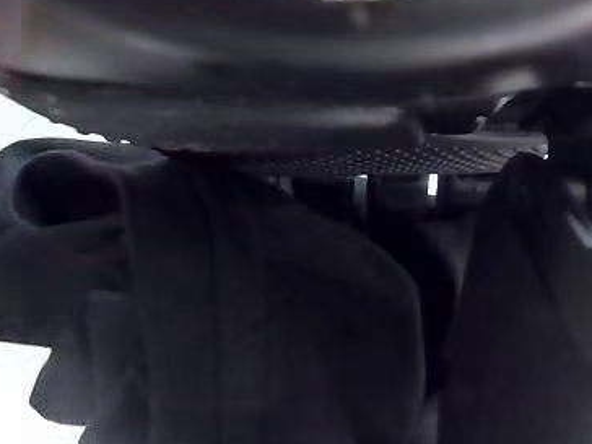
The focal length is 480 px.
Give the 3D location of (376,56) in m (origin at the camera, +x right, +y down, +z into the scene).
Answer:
(0.008, -0.016, 0.049)

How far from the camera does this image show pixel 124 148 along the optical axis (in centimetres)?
11.8

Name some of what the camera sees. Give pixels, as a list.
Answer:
- black cloth [252, 400]

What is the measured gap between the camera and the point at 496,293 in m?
0.061

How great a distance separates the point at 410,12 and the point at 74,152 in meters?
0.097

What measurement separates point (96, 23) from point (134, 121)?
16mm

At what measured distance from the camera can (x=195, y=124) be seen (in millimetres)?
65

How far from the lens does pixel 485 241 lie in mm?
65

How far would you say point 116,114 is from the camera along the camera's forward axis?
0.211 ft

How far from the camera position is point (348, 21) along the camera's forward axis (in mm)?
47

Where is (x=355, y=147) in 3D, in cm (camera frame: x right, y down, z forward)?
(0.8, -1.0, 6.6)

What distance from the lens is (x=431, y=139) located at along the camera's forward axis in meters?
0.070

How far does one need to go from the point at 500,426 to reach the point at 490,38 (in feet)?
0.152

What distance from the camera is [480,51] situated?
0.046 m
